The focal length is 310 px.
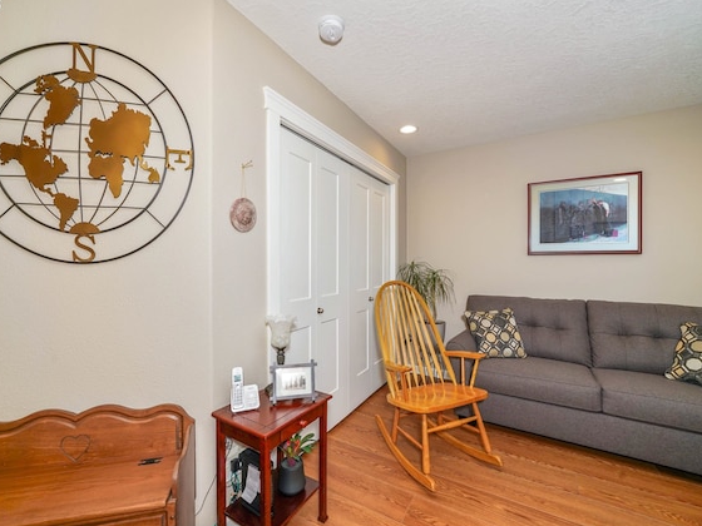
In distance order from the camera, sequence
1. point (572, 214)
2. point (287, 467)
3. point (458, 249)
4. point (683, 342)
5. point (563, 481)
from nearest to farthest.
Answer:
point (287, 467) → point (563, 481) → point (683, 342) → point (572, 214) → point (458, 249)

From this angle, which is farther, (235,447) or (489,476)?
(489,476)

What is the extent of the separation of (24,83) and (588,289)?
12.4ft

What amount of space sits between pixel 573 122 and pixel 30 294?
375 cm

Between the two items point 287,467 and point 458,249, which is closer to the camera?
point 287,467

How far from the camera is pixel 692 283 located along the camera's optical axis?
96.3 inches

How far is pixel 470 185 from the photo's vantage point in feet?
10.7

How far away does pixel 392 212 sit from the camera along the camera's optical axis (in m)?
3.22

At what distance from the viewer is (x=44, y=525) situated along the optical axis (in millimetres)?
849

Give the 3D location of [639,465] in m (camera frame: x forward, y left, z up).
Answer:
(1.95, -1.78, -1.25)

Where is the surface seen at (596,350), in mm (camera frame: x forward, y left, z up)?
(2402, -1873, -667)

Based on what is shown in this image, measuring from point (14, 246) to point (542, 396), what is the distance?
2.87 metres

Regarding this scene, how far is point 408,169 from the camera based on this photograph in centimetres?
360

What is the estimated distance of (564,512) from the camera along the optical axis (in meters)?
1.55

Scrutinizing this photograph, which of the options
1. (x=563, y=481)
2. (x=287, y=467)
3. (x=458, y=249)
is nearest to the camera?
(x=287, y=467)

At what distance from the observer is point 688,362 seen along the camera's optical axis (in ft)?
6.59

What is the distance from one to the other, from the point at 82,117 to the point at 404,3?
1461 mm

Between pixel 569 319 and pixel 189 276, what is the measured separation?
2843 mm

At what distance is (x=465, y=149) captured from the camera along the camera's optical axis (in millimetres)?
3277

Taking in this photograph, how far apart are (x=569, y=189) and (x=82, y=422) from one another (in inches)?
143

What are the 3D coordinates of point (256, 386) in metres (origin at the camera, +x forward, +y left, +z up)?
(1.44, 0.45, -0.58)

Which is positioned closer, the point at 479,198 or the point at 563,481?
the point at 563,481

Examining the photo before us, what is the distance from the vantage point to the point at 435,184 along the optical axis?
3.44 metres
